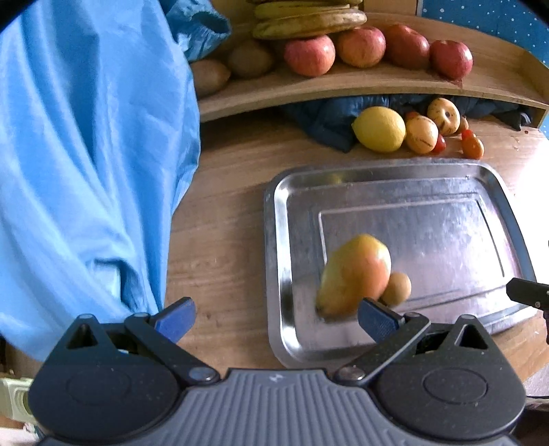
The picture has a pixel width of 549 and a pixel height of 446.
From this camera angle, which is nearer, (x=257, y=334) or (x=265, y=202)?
(x=257, y=334)

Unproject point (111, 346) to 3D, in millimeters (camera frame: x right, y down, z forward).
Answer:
(-50, 34, 62)

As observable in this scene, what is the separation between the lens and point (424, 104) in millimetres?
269

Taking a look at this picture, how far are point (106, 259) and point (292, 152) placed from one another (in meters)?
0.232

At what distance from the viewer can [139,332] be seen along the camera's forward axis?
7.5 cm

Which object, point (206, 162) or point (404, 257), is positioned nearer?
point (404, 257)

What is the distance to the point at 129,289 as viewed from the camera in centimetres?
17.6

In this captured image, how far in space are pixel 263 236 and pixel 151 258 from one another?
0.367ft

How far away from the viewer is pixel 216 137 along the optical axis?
32.7 centimetres

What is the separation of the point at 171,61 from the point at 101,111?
0.340 ft

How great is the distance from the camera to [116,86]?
169mm

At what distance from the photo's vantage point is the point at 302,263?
23.6 centimetres

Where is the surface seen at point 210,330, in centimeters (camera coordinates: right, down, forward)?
(-5.9, 8.7, 22.0)

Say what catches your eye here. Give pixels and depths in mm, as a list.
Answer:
- small brown kiwi (398, 288): 190 mm
- yellow-red mango (355, 274): 180 mm
- steel tray (446, 191): 243 mm
- lemon (379, 128): 248 mm
- wooden shelf (343, 85): 251 mm

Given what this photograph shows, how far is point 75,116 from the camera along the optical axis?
128mm

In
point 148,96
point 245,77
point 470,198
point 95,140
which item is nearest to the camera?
point 95,140

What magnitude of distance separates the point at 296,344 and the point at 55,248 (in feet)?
0.623

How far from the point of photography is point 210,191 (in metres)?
0.289
